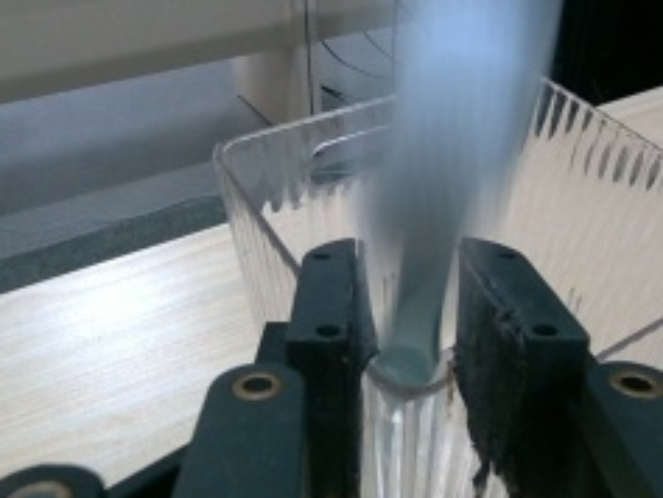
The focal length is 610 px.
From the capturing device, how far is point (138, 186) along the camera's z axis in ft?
5.572

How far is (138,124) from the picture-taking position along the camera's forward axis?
201.2cm

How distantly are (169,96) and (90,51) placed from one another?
2.951 ft

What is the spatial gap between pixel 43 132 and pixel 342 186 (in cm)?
205.6

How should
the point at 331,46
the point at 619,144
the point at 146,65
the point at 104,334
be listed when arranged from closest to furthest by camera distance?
the point at 619,144 < the point at 104,334 < the point at 146,65 < the point at 331,46

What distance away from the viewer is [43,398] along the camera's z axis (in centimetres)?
24.0

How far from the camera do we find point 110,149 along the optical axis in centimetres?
187.5

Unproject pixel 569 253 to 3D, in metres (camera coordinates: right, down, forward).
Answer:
(0.078, 0.001, 0.196)

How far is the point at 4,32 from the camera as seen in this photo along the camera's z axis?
120.1 centimetres

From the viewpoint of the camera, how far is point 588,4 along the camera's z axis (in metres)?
1.247

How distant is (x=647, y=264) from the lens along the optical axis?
170 millimetres

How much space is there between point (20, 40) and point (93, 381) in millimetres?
1200

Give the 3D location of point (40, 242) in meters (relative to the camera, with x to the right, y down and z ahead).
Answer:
(-0.702, -0.017, 1.501)

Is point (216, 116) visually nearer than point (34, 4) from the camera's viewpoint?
No

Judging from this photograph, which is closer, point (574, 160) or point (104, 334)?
point (574, 160)

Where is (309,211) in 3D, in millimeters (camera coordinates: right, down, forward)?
(-6, -11, 180)

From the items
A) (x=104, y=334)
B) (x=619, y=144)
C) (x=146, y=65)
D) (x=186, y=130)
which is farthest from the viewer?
(x=186, y=130)

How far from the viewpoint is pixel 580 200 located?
0.186 m

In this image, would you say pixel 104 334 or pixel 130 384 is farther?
pixel 104 334

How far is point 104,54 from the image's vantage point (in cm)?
131.7

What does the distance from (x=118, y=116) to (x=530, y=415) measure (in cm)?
217.9

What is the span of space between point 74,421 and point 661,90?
0.463 metres

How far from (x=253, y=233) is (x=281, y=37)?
149.5cm
